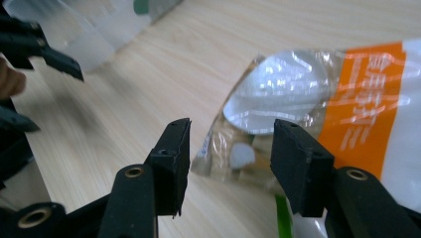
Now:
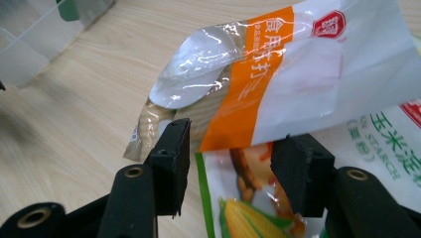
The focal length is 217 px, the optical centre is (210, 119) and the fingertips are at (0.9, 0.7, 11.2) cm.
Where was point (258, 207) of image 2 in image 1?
out of view
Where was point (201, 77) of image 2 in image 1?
[286, 106]
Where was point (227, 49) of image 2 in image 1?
[317, 77]
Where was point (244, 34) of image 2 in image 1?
[340, 66]
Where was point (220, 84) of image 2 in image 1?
[312, 119]
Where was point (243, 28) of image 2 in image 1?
[340, 59]
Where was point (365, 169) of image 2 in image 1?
out of view
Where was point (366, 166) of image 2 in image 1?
out of view
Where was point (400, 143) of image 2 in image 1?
out of view
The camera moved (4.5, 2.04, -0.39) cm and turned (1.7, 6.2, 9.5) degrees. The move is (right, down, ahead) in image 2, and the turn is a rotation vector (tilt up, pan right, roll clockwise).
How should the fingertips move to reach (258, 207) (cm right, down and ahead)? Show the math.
Same point in image 1: out of view, so can't triangulate
Depth by eye: about 10.2 cm
Right of the camera = (x - centre x) * depth / focal length = (258 - 210) * 10.2 / 217 = 2.3 cm
Down from the camera = (y - centre y) * depth / focal length = (207 - 119) * 10.2 / 217 = 4.1 cm
From the fingertips = (right, down, depth) - fingertips = (2.3, 4.1, 10.2) - (0.9, 0.7, 11.2) = (1.4, 3.4, -1.0) cm
If I closed now, would that point be between the fingertips? no
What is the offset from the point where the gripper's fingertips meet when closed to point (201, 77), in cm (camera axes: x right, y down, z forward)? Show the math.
Same point in image 1: (286, 106)
Lens distortion: small
With the camera's turn undone = (286, 106) rotated by (-1.7, -6.2, -9.5) degrees = (258, 103)
Parallax in x = 258 - 201 = 57 px
Pixels from centre = 258 - 210 = 48 px
Depth = (focal length * move right - pixels from centre * move ahead) / parallax = (217 * 4.5 - 48 * (-0.39)) / 57 = (976.5 - (-18.72)) / 57 = 995.22 / 57 = 17.5 cm
Right of the camera = (x - centre x) * depth / focal length = (201 - 210) * 17.5 / 217 = -0.7 cm
Down from the camera = (y - centre y) * depth / focal length = (77 - 119) * 17.5 / 217 = -3.4 cm
From the fingertips = (right, down, depth) - fingertips = (-0.7, -3.4, 17.5) - (0.9, 0.7, 11.2) = (-1.6, -4.1, 6.3) cm
If I closed now, would that point be between the fingertips? no
